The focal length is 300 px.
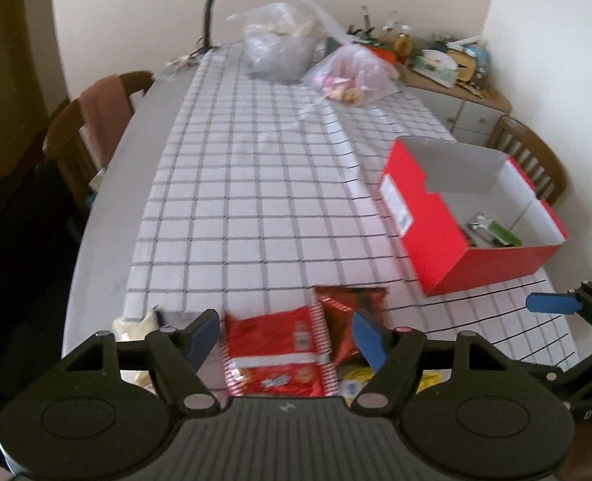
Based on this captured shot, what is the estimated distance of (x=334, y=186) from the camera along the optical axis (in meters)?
0.469

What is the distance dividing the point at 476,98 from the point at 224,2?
1038 millimetres

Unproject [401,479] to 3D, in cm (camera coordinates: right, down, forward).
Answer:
(1.9, 4.2, 3.7)

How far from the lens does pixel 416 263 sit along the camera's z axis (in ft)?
1.236

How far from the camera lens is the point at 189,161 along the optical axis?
46.8 centimetres

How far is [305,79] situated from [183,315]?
2.225 feet

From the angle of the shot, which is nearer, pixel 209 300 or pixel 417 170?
pixel 209 300

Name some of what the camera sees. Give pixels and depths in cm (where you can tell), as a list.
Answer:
- dark red foil packet [349, 316]
- red box [440, 237]: 32.2 cm

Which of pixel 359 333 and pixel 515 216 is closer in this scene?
pixel 359 333

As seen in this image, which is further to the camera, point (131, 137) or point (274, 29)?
point (274, 29)

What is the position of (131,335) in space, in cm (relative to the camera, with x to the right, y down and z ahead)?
(-15.4, 8.9, 23.8)

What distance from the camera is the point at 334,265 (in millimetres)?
372

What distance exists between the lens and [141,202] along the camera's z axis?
0.399 meters

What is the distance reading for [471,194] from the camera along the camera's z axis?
516mm

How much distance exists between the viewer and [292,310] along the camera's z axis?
0.997 ft

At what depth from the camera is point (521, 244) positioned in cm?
42.5

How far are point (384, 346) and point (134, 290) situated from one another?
0.309 metres

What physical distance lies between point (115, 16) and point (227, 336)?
1157 millimetres
